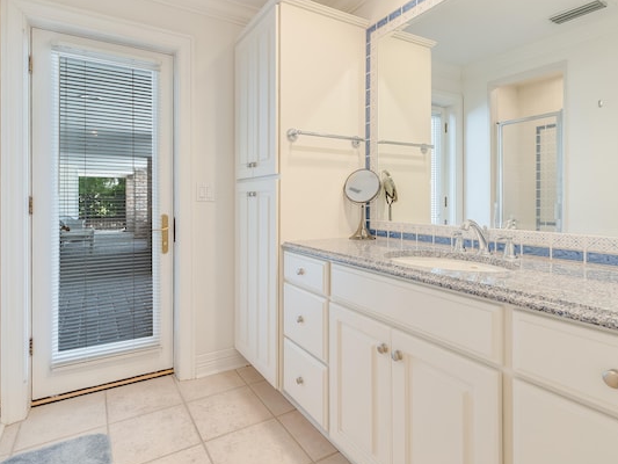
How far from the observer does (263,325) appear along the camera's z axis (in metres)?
1.97

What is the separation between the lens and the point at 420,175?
6.14 feet

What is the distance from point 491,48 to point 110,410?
2515mm

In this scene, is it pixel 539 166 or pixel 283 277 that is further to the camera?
pixel 283 277

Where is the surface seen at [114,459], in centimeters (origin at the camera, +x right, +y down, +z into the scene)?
(-83, 97, 154)

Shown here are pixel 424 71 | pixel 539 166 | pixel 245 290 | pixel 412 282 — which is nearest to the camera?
pixel 412 282

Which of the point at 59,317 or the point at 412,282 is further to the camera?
the point at 59,317

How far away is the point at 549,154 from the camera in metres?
1.32

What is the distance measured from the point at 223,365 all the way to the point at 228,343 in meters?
0.14

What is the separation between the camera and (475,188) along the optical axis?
1.62m

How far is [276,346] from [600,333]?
4.61ft

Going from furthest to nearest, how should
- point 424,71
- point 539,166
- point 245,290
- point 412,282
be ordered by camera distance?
1. point 245,290
2. point 424,71
3. point 539,166
4. point 412,282

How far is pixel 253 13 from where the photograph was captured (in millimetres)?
2354

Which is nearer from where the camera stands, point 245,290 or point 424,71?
point 424,71

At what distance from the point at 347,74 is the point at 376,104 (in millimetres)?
234

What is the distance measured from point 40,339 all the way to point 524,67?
8.67 feet

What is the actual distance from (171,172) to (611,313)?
7.12 feet

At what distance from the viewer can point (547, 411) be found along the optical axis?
78cm

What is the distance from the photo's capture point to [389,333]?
3.91 ft

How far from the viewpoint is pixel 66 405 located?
195 cm

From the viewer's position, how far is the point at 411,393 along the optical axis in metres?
1.11

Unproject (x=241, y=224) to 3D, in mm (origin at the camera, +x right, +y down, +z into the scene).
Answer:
(-416, -47, 2227)

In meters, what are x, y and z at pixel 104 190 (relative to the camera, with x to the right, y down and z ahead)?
(-1.19, -0.24, 2.08)
